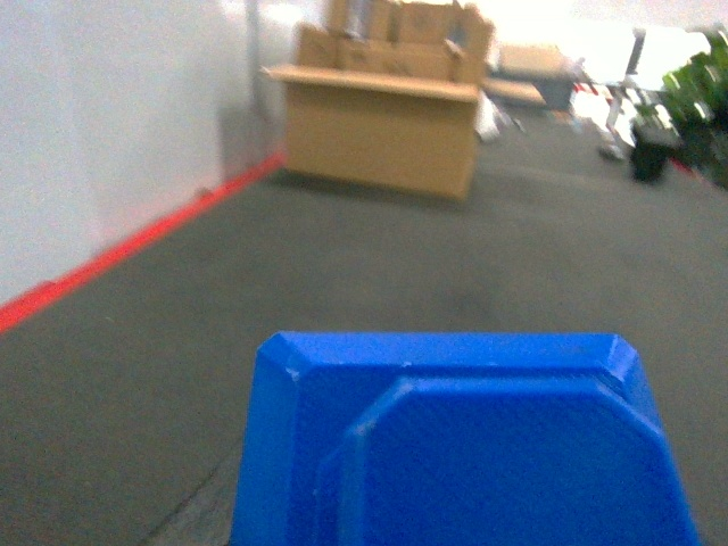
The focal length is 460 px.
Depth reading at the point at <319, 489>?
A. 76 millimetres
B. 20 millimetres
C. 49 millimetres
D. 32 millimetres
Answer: A.
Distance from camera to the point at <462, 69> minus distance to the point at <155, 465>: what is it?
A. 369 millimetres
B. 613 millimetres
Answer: B.
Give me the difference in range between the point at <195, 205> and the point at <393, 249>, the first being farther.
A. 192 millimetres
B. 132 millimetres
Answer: B.
